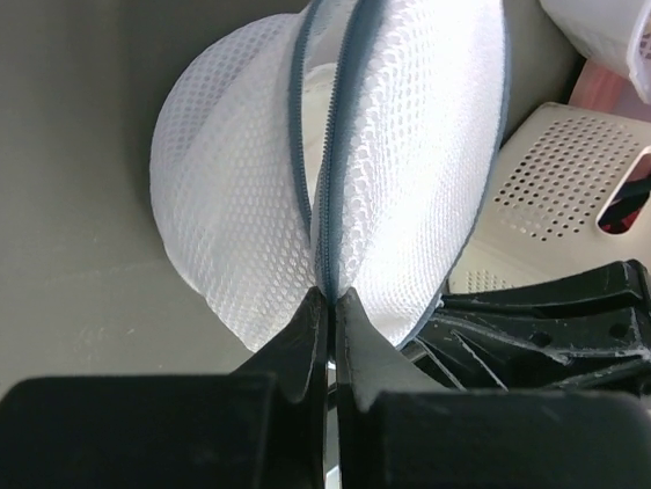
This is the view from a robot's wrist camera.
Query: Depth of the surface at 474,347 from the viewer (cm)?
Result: 24.5cm
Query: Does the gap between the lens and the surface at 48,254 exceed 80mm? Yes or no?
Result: Yes
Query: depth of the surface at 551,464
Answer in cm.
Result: 3.0cm
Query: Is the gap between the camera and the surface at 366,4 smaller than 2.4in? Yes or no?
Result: No
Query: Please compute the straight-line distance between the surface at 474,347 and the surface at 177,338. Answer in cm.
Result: 17.7cm
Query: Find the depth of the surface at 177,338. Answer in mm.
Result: 282mm
